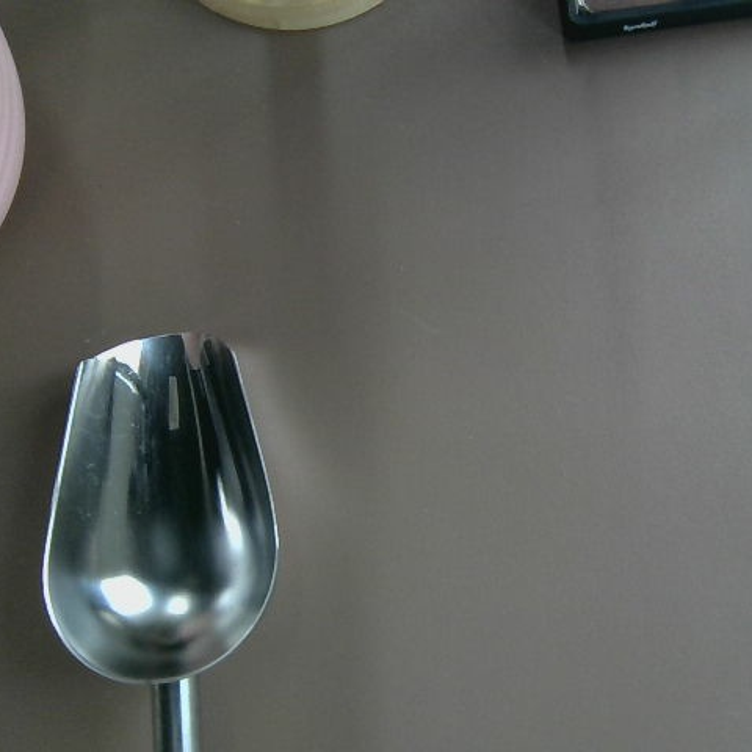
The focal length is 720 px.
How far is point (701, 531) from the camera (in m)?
0.339
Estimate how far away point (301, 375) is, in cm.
33.9
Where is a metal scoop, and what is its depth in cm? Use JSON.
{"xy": [160, 552], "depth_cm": 30.8}
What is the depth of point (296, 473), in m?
0.339
